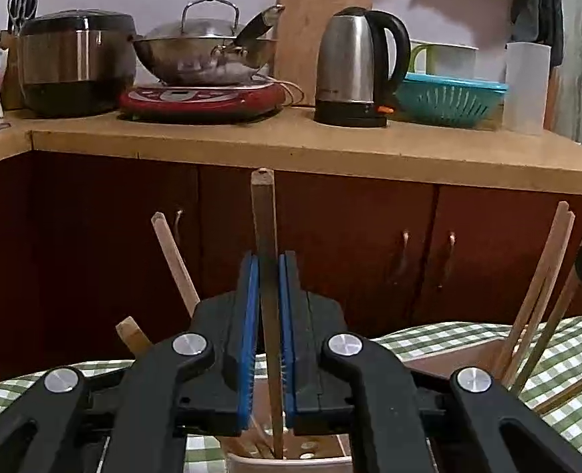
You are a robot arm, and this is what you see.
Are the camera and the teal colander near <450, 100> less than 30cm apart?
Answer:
no
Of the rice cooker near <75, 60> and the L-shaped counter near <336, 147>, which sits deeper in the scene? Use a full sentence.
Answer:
When the rice cooker near <75, 60> and the L-shaped counter near <336, 147> are compared by camera distance, the farther is the rice cooker.
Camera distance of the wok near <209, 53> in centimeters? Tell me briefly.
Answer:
The camera depth at the wok near <209, 53> is 72.8cm.
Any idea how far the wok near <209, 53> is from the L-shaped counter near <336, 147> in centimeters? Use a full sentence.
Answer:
A string stretched from the wok near <209, 53> to the L-shaped counter near <336, 147> would measure 34.2cm.
